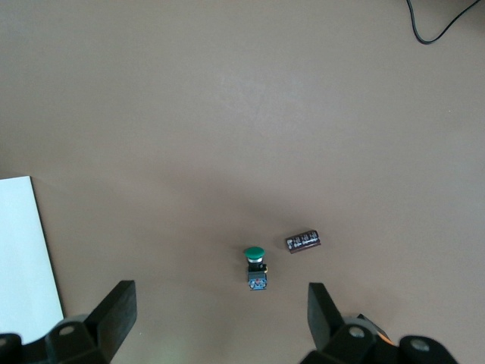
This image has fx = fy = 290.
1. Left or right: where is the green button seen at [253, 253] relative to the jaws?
From what I can see, right.
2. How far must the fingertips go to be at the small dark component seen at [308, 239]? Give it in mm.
420 millimeters away.
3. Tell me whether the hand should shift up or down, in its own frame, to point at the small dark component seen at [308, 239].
Shift down.
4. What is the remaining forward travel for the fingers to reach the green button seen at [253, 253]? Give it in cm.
Around 39.3 centimeters forward.
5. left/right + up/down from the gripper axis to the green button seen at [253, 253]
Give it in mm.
Move the gripper 32 millimeters right and 123 millimeters down.
